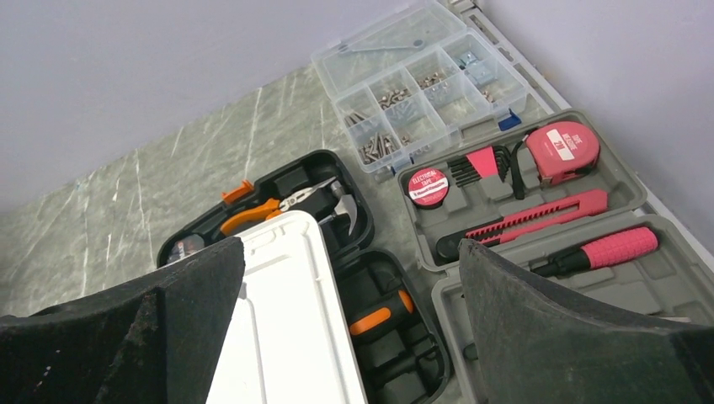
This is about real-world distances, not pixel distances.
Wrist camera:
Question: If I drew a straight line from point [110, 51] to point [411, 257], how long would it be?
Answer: 49.4 cm

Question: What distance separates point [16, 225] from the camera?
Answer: 61.9 cm

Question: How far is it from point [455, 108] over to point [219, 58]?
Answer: 36.5 cm

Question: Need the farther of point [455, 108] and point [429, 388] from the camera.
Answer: point [455, 108]

